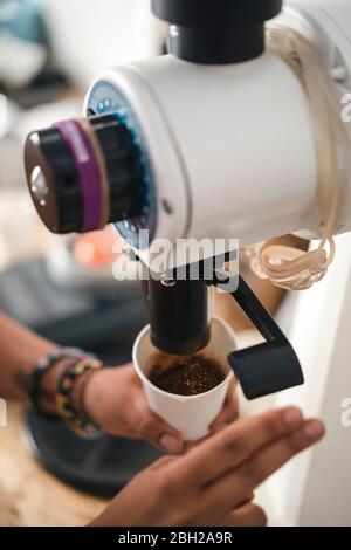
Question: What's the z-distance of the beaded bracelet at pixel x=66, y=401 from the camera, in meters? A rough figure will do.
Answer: The depth is 1.07 m.

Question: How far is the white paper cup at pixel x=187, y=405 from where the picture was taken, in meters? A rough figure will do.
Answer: Close to 0.77 m.

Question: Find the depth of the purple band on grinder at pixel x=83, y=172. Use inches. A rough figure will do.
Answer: Looks like 25 in.

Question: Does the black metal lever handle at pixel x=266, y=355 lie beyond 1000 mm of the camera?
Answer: No

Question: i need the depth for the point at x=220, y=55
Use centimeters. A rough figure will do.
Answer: I'd estimate 65 cm.

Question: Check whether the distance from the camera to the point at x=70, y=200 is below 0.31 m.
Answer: No

